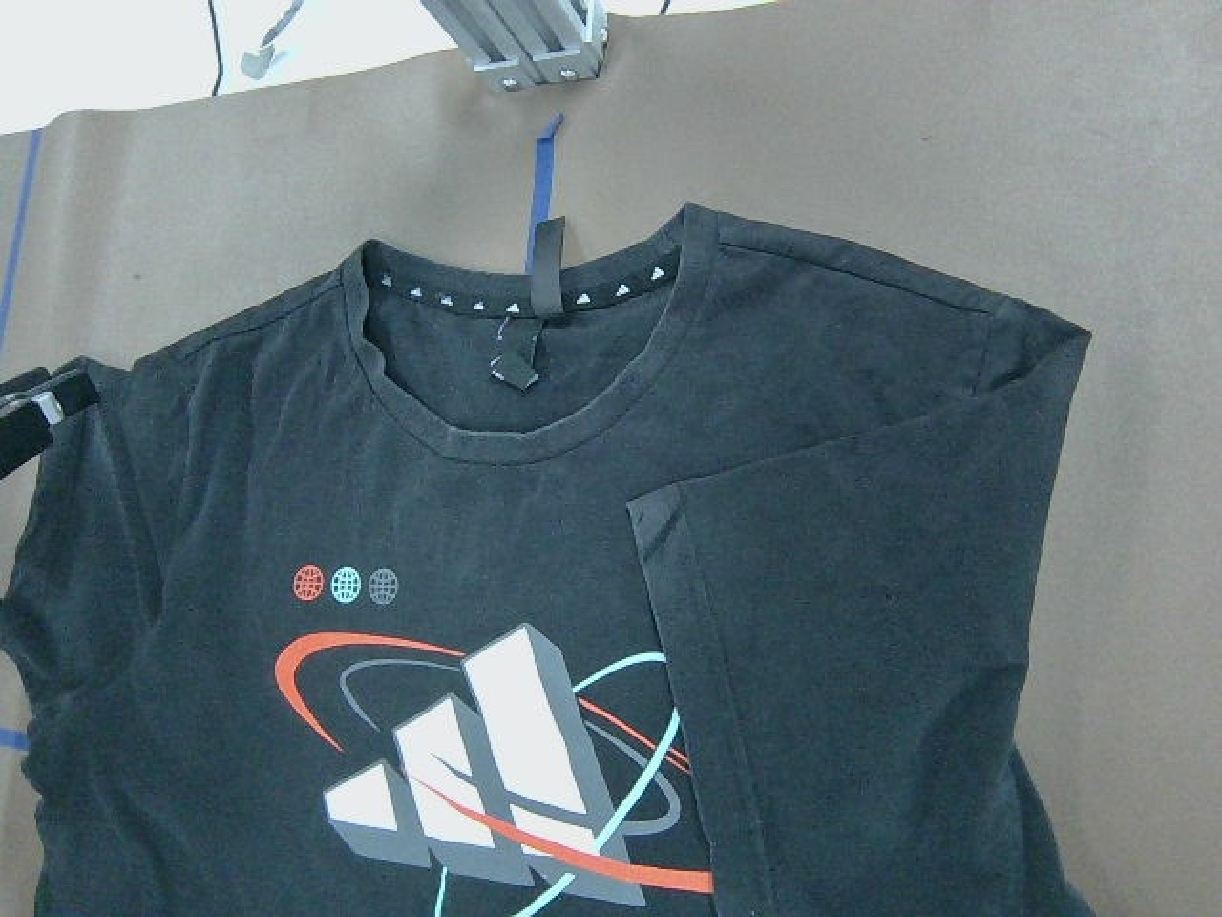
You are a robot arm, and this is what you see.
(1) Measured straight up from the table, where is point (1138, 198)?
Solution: 0.0 inches
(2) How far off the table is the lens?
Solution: 15.1 inches
